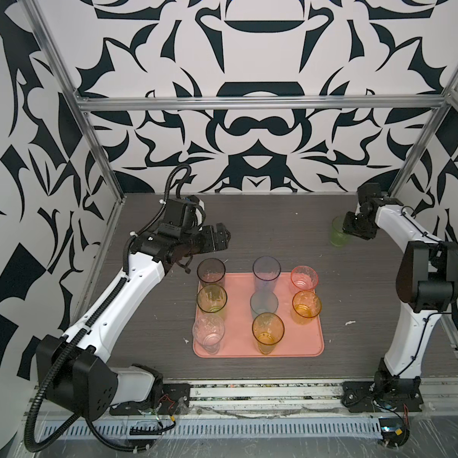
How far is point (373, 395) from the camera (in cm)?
74.0
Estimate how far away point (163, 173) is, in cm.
120.3
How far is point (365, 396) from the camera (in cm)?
75.4
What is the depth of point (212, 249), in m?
0.70
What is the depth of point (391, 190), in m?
1.28
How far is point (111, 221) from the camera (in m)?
1.22
